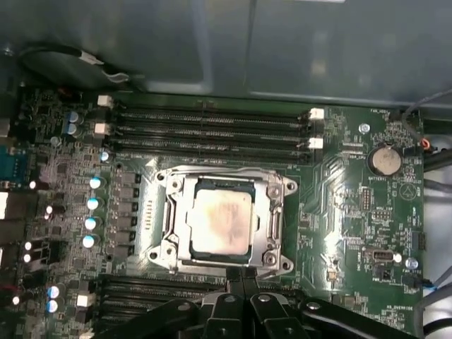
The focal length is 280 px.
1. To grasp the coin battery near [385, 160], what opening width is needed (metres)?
~0.022 m
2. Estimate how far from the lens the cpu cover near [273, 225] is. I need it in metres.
~0.193 m
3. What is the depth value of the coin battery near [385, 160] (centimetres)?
~19.6 cm
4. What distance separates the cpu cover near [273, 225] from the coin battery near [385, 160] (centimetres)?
~9.1 cm
